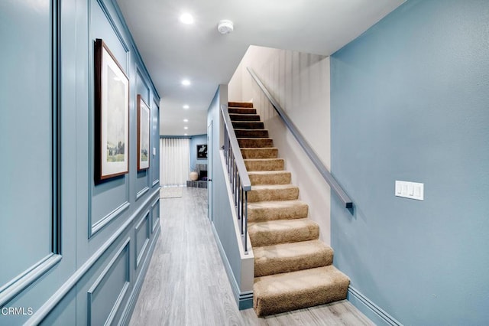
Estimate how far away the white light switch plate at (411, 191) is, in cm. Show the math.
Edge pixels: (394, 188), (423, 191)
True size ≈ 20.7 cm
Size in the image = √((423 − 394)² + (191 − 188)²) = 29 px
Focal length ≈ 210 px
Depth = focal length × true size / size in the image = 210 × 20.7 / 29 = 149.9 cm
